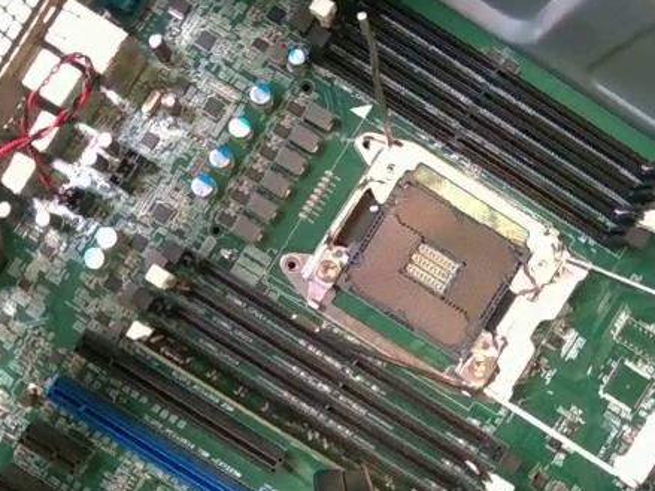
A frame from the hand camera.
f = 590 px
pixel 161,181 z-depth - 230 millimetres
lens-to-pixel 294,135 distance - 229 millimetres
distance camera to pixel 585,173 - 238 millimetres
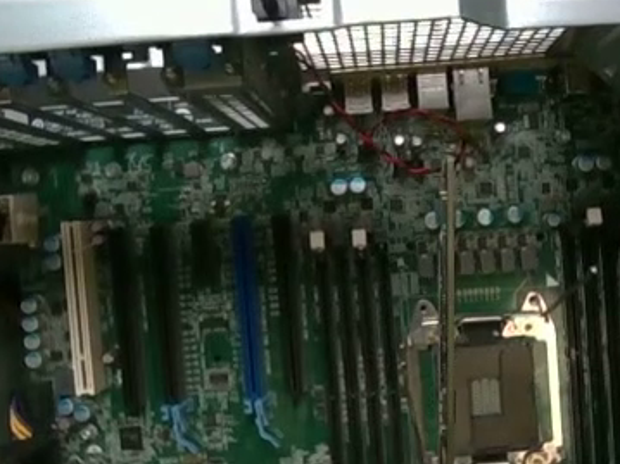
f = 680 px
pixel 178,406 z-depth - 350 millimetres
lens-to-pixel 460,226 distance - 338 millimetres
distance camera to pixel 75,204 - 366 millimetres
